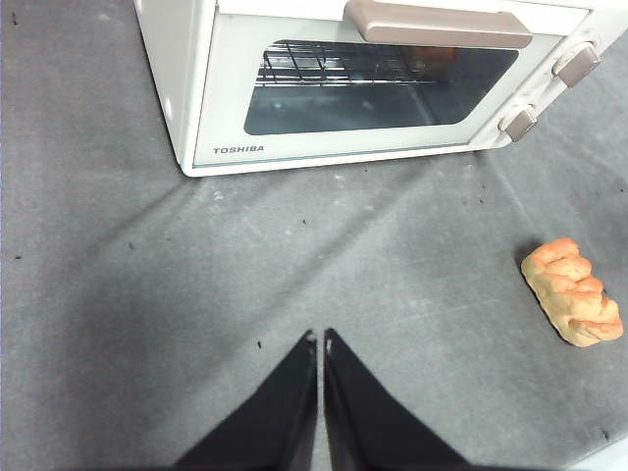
Estimate how far from the lens the surface at x=183, y=241 is. No need to be exact.

0.35 m

Tell me whether the surface at x=120, y=209 is closer to the camera than the surface at x=416, y=153. Yes or no?

yes

Distance of the surface at x=66, y=383 from the lens? No need to be exact.

0.28 m

Okay, the surface at x=142, y=386 versus the oven near x=373, y=88: which one's closer to the camera?

the surface at x=142, y=386

How far from the camera would you say the surface at x=339, y=242 is? No need to be exact.

0.40 m

